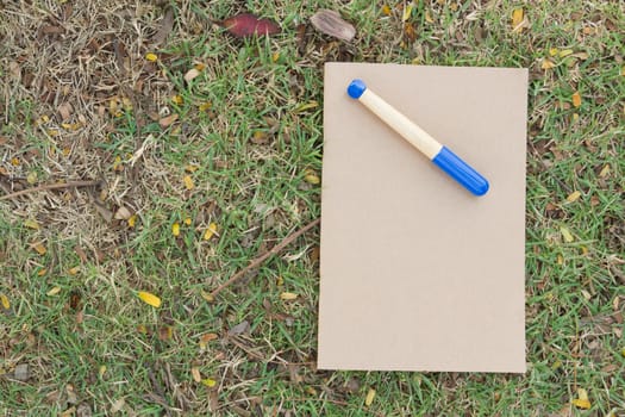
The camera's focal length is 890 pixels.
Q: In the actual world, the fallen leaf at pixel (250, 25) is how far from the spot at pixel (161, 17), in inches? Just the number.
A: 2.8
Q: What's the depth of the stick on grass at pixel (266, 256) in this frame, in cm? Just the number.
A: 68.8
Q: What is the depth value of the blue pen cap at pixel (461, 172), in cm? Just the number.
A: 67.6
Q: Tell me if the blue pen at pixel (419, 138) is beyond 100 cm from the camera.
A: No.
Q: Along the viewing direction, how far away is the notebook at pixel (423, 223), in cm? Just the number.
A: 69.0
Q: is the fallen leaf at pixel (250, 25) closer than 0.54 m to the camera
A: No.
